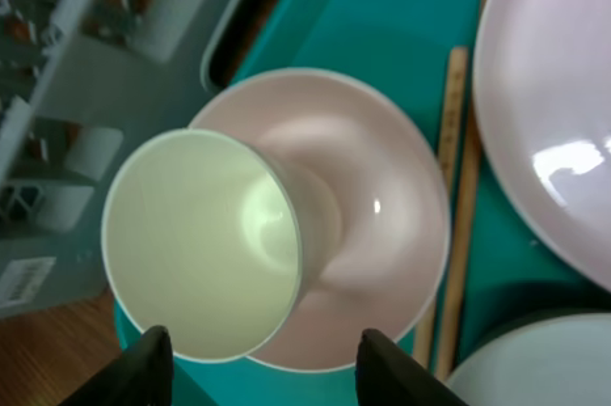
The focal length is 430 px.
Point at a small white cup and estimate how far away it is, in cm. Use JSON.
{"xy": [198, 241], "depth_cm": 17.9}
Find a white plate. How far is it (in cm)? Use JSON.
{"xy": [594, 132], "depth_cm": 16.2}
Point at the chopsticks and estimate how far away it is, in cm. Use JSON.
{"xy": [464, 210], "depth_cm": 18.2}
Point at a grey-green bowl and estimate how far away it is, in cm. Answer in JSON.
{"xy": [568, 387], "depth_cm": 16.6}
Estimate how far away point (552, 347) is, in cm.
16.6
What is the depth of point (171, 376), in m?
0.097
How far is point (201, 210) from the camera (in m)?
0.179
